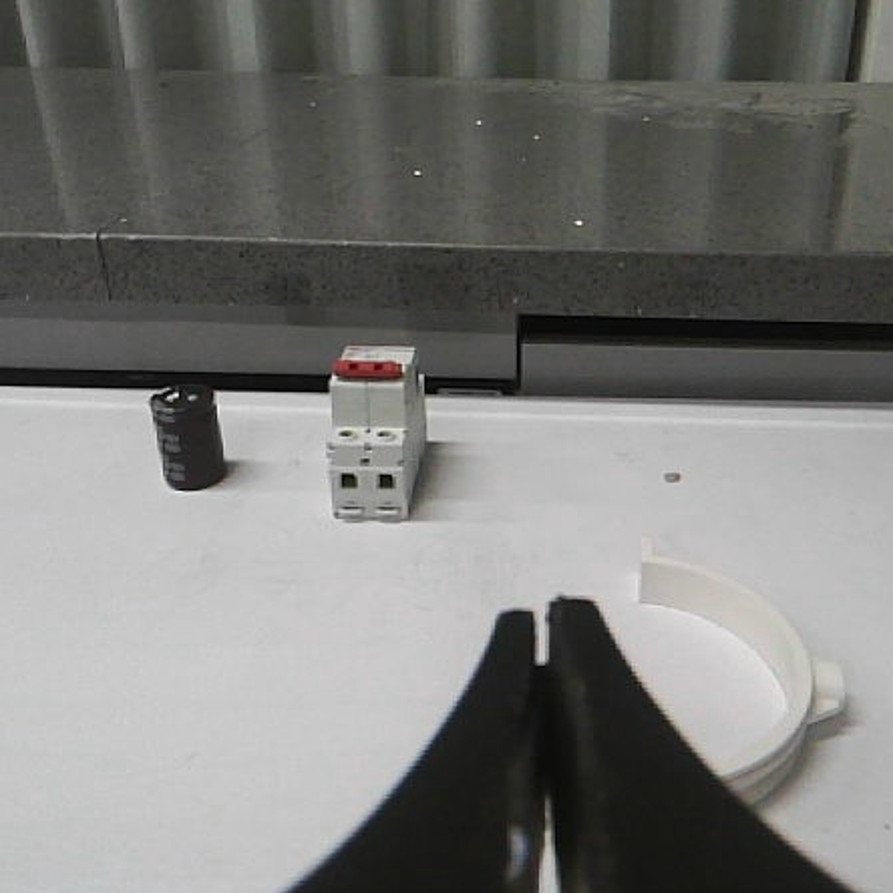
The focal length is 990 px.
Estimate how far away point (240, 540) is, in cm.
46.0
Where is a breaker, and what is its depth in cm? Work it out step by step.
Location: (377, 383)
Endpoints: (377, 346), (377, 519)
Size in the image = 519 − 346 = 173 px
Physical size ≈ 8.3 cm
Depth = focal length × physical size / size in the image = 990 × 8.3 / 173 = 47.5 cm
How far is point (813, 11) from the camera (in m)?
1.029
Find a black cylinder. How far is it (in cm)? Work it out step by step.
Location: (186, 415)
Endpoints: (180, 387), (196, 490)
Size in the image = √((196 − 180)² + (490 − 387)²) = 104 px
Physical size ≈ 5.2 cm
Depth = focal length × physical size / size in the image = 990 × 5.2 / 104 = 49.5 cm
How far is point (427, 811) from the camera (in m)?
0.073
